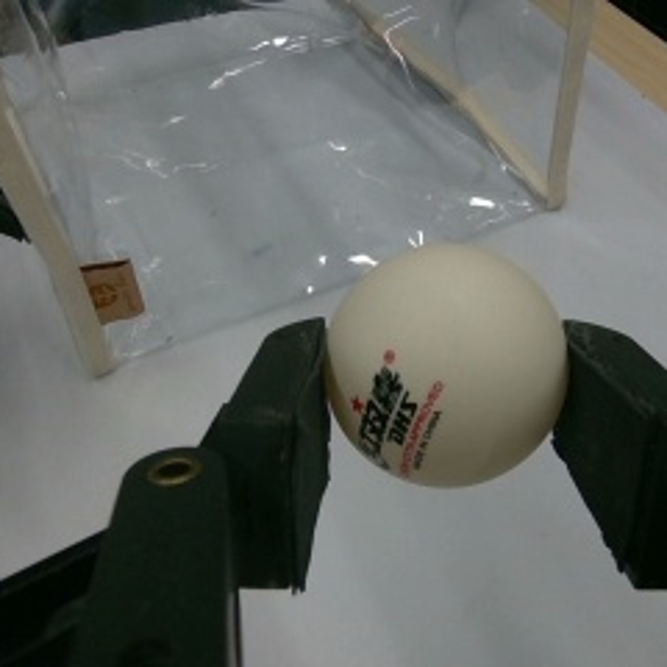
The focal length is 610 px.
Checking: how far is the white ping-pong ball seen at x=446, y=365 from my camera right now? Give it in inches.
2.8 in
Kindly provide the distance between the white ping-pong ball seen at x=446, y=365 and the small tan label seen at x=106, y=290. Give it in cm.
19.4 cm
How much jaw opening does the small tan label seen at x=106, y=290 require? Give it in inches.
0.6 in
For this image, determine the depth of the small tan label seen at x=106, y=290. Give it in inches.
8.9 in
